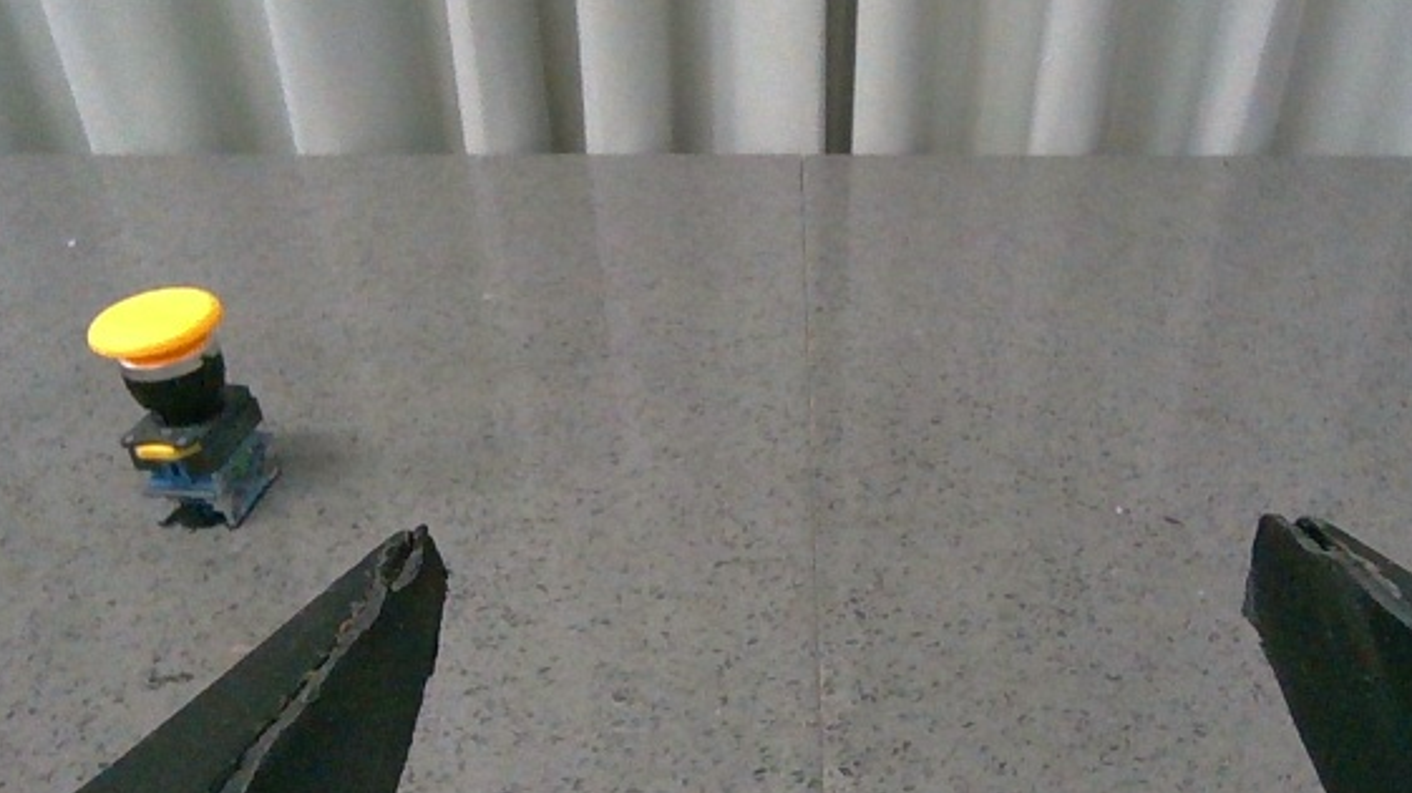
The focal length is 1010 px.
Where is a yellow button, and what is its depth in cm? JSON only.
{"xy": [162, 323], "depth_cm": 32.1}
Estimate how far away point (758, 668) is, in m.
0.294
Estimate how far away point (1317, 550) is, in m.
0.091
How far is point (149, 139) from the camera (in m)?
0.684
